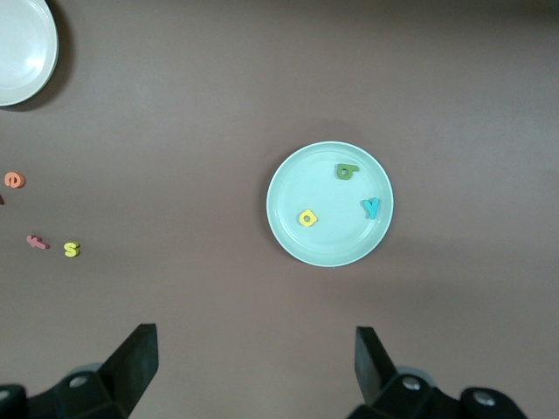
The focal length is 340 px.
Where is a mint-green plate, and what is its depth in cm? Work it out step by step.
Location: (344, 235)
Edges: (266, 204), (393, 204)
Size in pixels = 393 - 266 = 127 px
Actual size ≈ 19.9 cm
Distance = focal length * actual size / size in pixels = 340 * 19.9 / 127 = 53.3 cm
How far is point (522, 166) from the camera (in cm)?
53.9
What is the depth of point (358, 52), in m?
0.517
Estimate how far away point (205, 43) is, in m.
0.517
